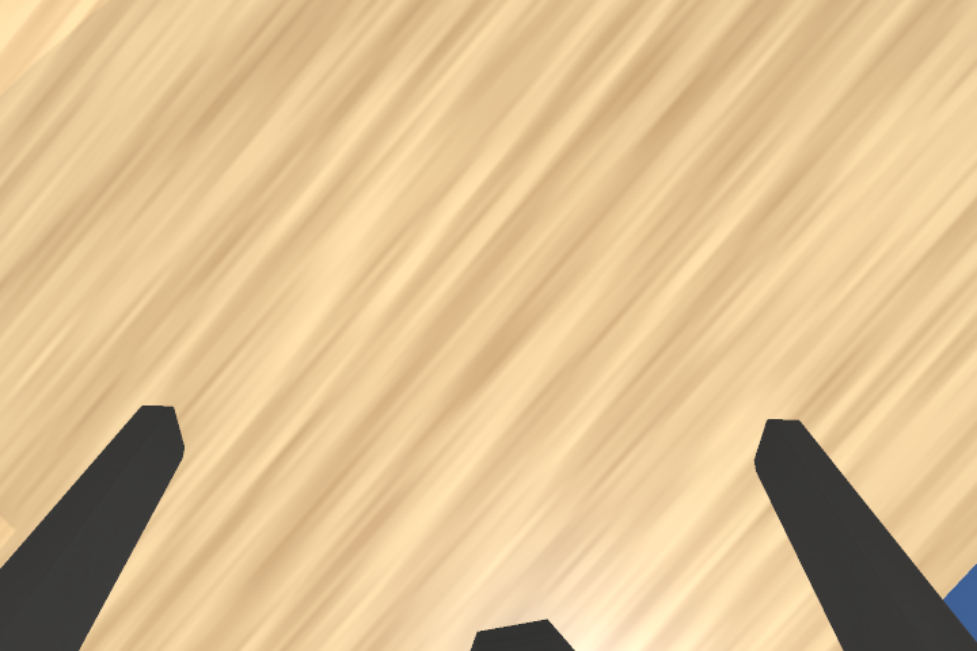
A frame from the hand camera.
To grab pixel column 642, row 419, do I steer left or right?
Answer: Right.
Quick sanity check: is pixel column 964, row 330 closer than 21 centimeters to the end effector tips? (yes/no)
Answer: Yes.
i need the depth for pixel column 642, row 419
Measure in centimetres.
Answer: Around 13.1 centimeters.
